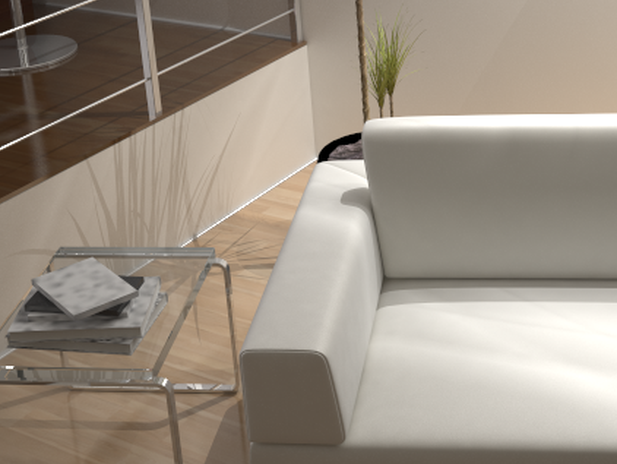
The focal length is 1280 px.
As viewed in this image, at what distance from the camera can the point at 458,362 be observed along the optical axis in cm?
265

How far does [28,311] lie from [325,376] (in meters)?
0.77

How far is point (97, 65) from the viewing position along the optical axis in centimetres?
440

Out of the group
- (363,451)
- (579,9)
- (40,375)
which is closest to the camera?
(363,451)

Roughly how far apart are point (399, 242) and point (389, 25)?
148 cm

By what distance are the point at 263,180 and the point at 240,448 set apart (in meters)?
1.45

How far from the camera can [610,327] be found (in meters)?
2.71

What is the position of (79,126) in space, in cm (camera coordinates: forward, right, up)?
(388, -69, 32)

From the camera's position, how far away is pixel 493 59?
4065 mm

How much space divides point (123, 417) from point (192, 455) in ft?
0.84

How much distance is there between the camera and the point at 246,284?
12.7 ft

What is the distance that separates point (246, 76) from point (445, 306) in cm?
161

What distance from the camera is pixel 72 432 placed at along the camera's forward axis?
326 cm

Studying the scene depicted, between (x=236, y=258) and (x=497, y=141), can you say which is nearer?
(x=497, y=141)

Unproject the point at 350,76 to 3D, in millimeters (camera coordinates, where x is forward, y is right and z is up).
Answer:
(4422, 145, 537)

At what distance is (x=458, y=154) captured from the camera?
2.88m

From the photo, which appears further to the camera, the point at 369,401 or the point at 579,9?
the point at 579,9

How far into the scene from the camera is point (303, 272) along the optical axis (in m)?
2.66

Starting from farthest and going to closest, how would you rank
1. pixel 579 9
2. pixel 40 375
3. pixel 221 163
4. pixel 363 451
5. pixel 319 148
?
pixel 319 148 > pixel 221 163 > pixel 579 9 > pixel 40 375 > pixel 363 451

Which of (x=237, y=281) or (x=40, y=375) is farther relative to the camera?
(x=237, y=281)

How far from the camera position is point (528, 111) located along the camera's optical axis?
13.4ft

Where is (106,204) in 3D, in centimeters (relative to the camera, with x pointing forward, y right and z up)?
(379, -59, 9)
